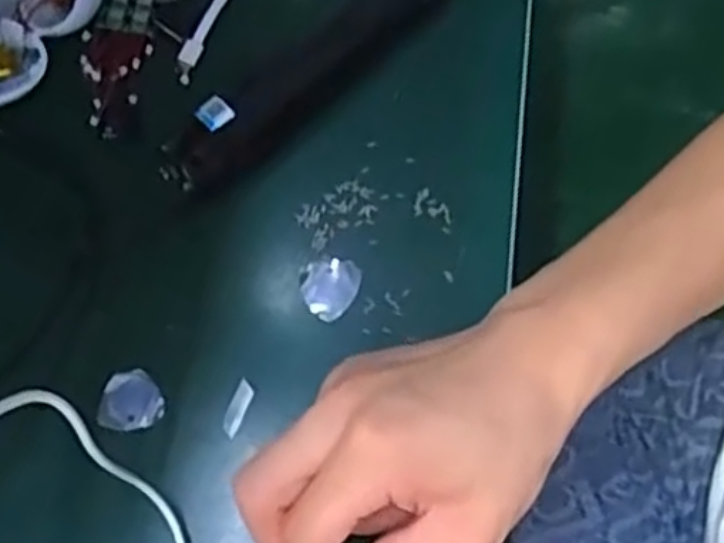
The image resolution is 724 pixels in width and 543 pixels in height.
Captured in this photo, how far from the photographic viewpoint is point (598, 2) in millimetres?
1374

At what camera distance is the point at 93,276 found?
1.482 feet

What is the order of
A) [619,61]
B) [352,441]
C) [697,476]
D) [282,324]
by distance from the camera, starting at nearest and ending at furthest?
[352,441] → [282,324] → [697,476] → [619,61]

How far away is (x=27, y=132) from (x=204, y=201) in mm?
108

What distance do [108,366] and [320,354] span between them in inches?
4.21

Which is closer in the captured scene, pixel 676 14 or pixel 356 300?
pixel 356 300

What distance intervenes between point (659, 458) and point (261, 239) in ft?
0.935

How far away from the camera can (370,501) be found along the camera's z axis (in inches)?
12.12

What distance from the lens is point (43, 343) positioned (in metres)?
0.440

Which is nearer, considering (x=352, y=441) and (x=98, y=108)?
(x=352, y=441)

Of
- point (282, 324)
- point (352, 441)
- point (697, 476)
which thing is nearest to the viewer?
point (352, 441)

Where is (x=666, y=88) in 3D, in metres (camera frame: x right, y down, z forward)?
(0.460, -0.277, 1.335)

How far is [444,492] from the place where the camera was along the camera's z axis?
313 mm

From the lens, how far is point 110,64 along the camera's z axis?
0.484 meters

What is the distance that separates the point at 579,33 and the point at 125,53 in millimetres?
1014

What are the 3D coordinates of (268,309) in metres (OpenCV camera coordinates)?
(-0.048, 0.019, 0.451)

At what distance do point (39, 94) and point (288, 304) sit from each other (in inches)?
7.34

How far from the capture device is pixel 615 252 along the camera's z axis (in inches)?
13.85

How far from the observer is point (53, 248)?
0.456 m

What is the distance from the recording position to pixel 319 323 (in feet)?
1.474

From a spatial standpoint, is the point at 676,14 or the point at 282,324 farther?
the point at 676,14

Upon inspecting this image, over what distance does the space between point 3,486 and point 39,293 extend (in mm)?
97

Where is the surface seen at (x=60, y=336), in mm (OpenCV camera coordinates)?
(-154, 33, 443)
